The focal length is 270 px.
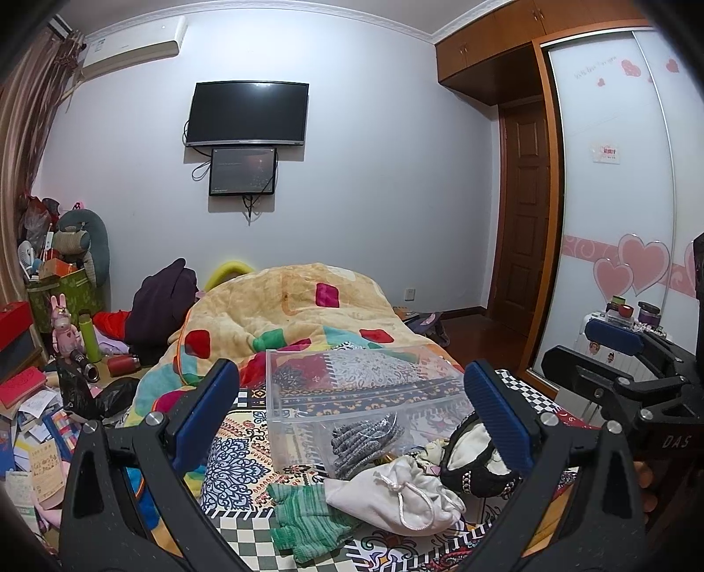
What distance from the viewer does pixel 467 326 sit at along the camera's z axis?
2205 millimetres

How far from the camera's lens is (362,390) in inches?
16.38

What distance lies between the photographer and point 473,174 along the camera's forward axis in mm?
2029

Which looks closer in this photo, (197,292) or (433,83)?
(197,292)

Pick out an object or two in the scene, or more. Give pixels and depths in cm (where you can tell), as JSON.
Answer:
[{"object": "white drawstring pouch", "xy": [396, 490], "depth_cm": 15.4}, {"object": "bunched yellow blanket", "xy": [286, 317], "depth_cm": 81.8}, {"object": "clear plastic bin", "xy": [352, 396]}, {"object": "black-and-white pouch", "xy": [475, 458], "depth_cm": 19.3}]

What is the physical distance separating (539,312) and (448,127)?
1577 mm

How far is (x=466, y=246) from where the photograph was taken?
2.19 metres

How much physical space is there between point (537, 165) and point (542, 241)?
0.62 meters

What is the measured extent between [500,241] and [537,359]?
1.25 metres

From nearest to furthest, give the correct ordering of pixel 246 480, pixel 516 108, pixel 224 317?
pixel 246 480
pixel 224 317
pixel 516 108

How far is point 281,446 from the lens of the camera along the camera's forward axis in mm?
225

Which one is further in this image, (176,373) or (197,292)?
(197,292)

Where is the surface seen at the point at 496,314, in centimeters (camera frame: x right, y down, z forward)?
(131.9, 27.4, 222.6)

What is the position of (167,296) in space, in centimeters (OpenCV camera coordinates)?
(-63.3, 4.1, 76.8)

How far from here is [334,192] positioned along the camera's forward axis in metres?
1.68

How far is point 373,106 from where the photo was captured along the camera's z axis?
5.235 feet

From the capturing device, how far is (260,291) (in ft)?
2.82

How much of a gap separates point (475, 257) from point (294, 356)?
7.371 feet
